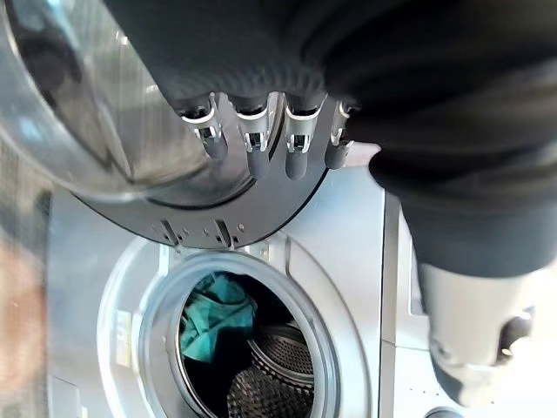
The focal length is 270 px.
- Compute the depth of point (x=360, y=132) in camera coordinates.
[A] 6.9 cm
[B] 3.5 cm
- A
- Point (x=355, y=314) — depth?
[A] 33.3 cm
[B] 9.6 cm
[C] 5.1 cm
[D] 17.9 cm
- A
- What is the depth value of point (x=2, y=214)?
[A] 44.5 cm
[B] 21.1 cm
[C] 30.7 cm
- A
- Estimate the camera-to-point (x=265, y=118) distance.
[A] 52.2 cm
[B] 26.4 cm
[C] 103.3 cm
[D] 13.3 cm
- D
